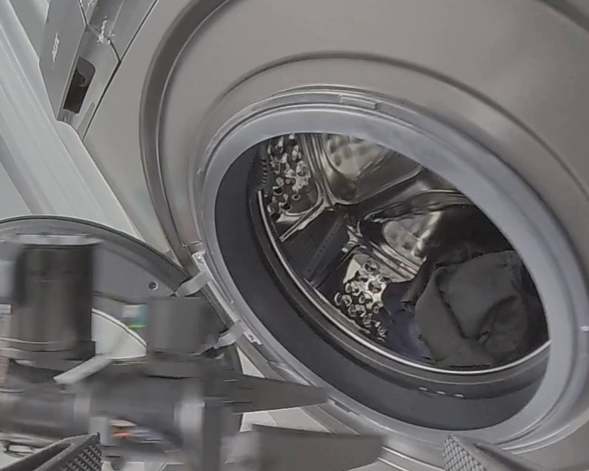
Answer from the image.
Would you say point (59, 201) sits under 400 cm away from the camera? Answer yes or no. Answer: yes
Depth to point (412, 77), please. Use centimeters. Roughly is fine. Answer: roughly 15 cm
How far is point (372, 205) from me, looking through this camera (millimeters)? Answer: roughly 599 mm
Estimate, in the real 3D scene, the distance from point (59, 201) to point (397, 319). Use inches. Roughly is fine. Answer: roughly 77 in
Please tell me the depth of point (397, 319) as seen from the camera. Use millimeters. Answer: roughly 507 mm
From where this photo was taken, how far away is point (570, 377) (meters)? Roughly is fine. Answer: roughly 0.17 m
